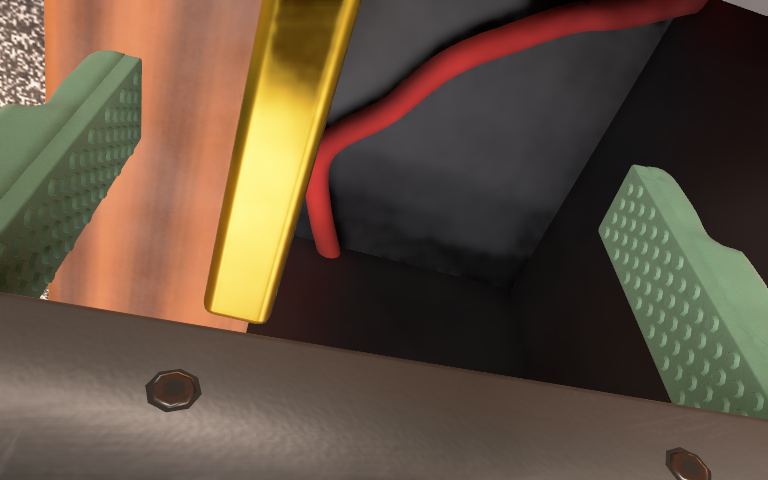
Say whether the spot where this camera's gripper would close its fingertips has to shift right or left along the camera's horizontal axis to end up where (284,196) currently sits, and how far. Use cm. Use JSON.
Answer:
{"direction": "left", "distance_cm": 2.1}

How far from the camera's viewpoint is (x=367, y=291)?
278 millimetres

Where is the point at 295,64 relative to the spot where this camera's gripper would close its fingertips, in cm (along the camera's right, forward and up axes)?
(-1.7, -3.8, 1.0)

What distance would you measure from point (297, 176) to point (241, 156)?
1.1cm

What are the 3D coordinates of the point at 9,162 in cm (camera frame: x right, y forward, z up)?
(-5.6, 9.9, 1.2)

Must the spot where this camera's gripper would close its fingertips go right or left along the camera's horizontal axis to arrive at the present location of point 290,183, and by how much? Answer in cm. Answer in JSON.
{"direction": "left", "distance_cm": 2.0}

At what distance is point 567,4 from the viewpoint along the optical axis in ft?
0.709

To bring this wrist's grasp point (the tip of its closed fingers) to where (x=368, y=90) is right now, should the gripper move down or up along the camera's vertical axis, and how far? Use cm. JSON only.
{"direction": "up", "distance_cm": 3.5}

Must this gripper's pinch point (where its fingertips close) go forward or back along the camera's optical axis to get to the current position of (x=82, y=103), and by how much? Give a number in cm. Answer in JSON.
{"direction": "back", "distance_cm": 3.3}

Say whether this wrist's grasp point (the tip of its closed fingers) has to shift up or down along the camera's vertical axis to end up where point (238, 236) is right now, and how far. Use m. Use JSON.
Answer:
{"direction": "down", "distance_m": 0.020}

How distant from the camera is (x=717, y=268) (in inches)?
4.78

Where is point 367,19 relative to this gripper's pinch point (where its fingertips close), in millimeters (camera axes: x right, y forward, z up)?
(-7, 78, 56)

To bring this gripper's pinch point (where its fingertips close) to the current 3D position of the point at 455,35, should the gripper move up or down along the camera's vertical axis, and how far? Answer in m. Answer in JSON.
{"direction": "up", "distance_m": 0.052}

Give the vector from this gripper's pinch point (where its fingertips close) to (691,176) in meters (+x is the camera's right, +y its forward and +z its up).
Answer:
(0.090, 0.043, -0.002)

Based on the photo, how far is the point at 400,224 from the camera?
0.285 m

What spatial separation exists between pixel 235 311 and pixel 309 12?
0.240ft

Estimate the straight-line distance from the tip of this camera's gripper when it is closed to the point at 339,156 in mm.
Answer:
115

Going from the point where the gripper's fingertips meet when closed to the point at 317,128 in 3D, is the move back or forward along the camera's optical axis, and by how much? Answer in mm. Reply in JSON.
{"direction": "back", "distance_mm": 29}

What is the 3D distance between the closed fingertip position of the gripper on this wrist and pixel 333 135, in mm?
99

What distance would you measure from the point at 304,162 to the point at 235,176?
0.014 metres
